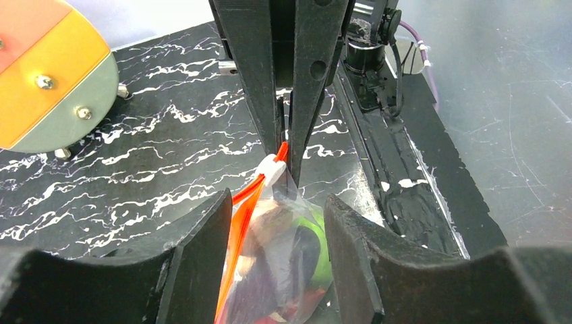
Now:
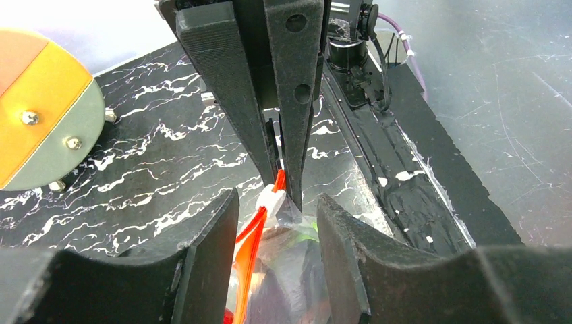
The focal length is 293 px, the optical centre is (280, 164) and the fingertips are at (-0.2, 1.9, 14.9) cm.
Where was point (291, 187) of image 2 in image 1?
[291, 161]
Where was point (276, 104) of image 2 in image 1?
[290, 81]
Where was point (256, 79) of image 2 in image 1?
[276, 52]
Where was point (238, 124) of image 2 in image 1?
[251, 90]
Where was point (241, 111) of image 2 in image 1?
[257, 77]
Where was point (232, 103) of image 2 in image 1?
[249, 68]
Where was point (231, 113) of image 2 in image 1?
[246, 77]
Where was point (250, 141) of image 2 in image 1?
[260, 109]
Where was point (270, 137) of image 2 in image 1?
[279, 111]
